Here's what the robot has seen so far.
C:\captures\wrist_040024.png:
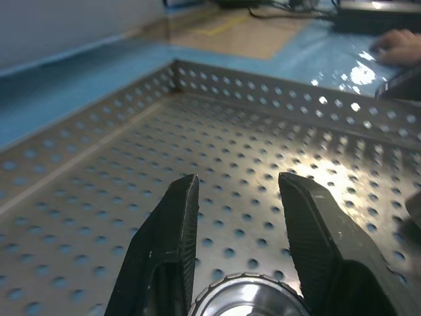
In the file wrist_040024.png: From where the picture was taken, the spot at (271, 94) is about 278 mm away.
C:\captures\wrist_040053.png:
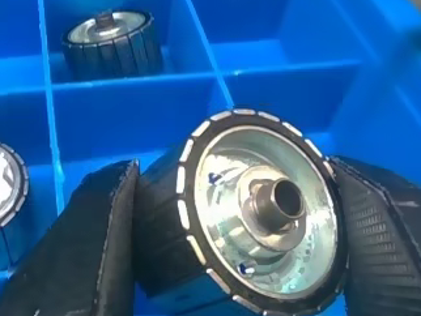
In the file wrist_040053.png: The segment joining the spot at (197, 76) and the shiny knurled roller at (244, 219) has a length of 82 mm.
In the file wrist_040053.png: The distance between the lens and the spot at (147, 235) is 93 mm.
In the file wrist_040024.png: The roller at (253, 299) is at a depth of 130 mm.
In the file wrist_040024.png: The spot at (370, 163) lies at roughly 212 mm from the camera.
